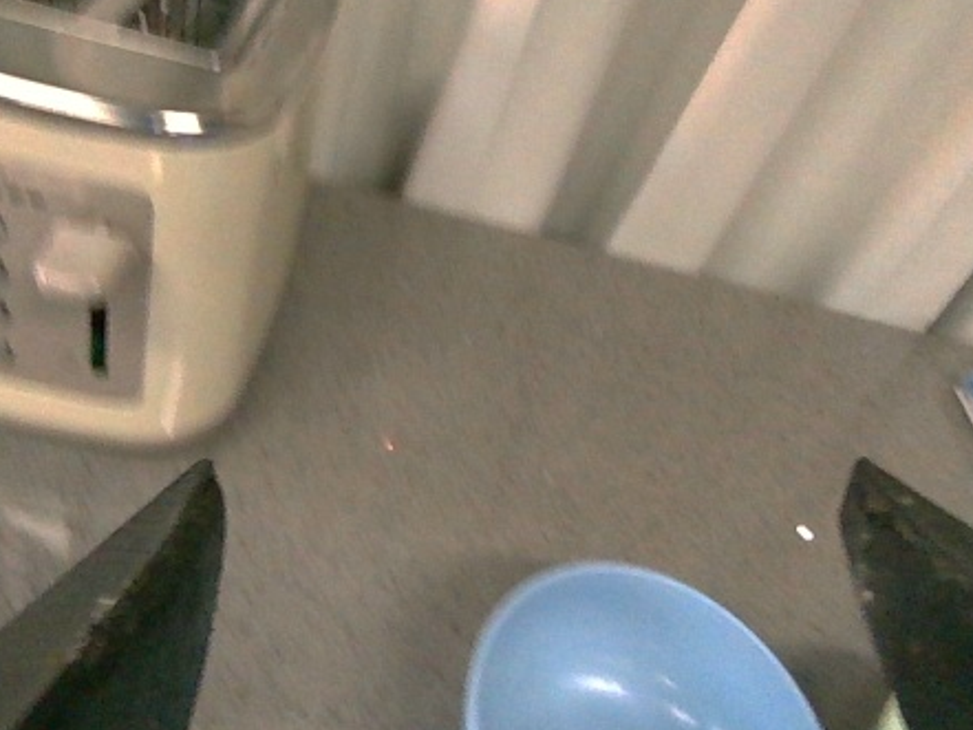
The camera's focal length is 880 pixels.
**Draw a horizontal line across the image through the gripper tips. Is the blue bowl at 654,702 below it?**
yes

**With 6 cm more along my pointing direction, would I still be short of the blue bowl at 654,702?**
yes

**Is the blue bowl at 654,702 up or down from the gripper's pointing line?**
down

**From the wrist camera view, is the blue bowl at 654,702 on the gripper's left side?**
no

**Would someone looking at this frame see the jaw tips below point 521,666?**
no

